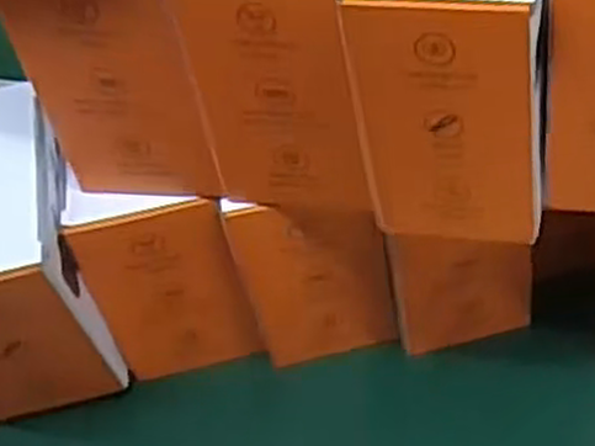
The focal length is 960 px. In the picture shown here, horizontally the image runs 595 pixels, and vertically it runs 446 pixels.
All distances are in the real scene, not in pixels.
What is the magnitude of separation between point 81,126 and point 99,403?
152mm

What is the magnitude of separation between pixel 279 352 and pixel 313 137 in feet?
0.471

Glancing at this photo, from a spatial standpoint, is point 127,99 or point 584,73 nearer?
point 584,73

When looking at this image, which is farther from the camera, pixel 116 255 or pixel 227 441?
pixel 227 441

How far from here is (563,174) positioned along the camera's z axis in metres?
0.354

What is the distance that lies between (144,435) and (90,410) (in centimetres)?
2.8

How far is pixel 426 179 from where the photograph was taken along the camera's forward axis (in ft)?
1.143

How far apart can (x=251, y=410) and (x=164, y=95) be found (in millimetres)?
176

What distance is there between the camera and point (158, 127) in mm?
382

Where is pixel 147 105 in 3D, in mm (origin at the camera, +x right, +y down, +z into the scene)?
(-56, -45, 374)

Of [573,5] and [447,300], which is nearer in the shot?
[573,5]

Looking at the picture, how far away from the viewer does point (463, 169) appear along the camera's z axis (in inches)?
13.30

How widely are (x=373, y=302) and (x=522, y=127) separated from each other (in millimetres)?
151

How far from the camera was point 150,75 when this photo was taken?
0.361m

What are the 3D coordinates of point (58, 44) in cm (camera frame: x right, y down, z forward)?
(-8.4, -6.4, 35.7)

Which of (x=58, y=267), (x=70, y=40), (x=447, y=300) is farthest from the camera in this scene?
(x=447, y=300)

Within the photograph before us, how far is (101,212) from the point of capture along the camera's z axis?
42.0cm

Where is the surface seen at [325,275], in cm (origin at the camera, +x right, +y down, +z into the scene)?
(1.3, 2.3, 43.2)

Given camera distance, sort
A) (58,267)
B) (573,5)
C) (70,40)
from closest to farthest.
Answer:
(573,5), (70,40), (58,267)

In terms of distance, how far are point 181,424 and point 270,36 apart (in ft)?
0.714

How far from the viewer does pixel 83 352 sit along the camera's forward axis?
1.445 ft

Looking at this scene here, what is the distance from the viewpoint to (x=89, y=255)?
1.374 feet

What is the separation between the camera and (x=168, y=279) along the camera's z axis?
43.4 cm
